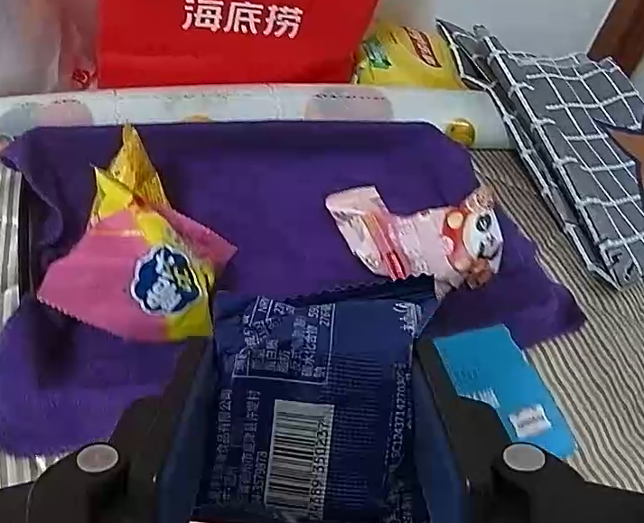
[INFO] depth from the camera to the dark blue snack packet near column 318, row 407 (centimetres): 10.8
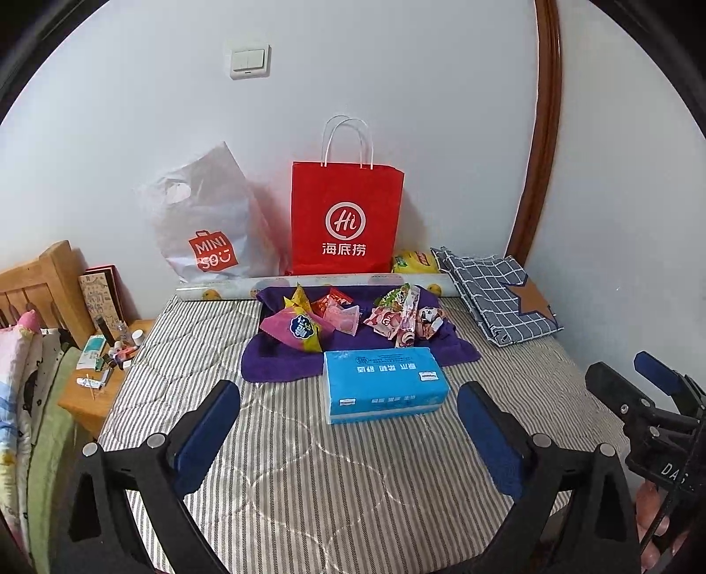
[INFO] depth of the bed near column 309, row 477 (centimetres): 26.2
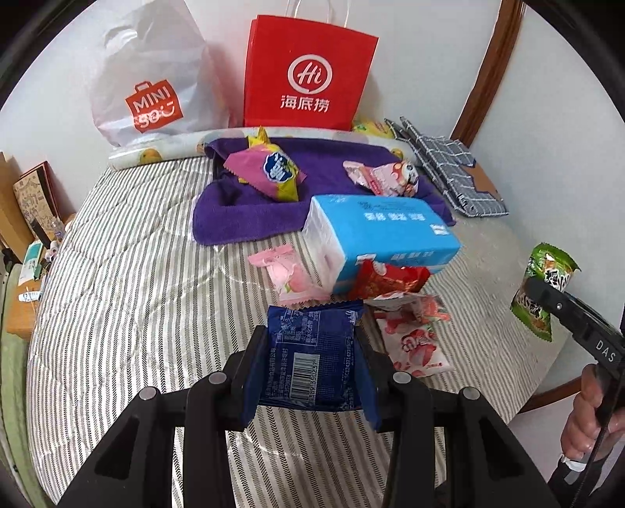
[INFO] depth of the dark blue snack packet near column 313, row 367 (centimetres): 10.2
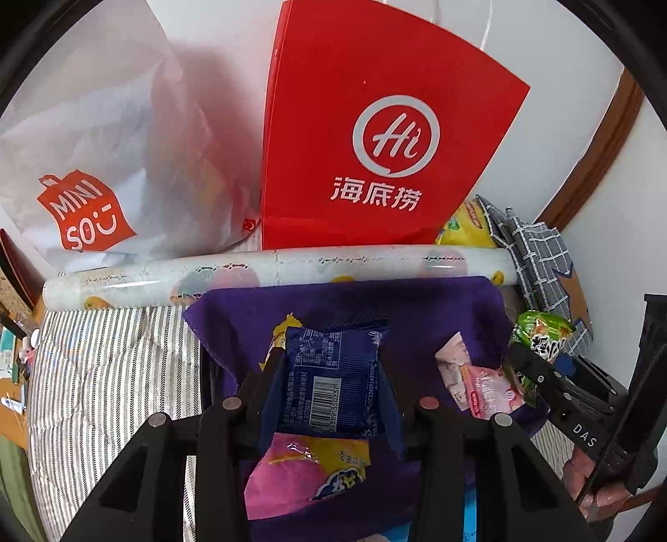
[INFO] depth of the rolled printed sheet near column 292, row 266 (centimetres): 22.2
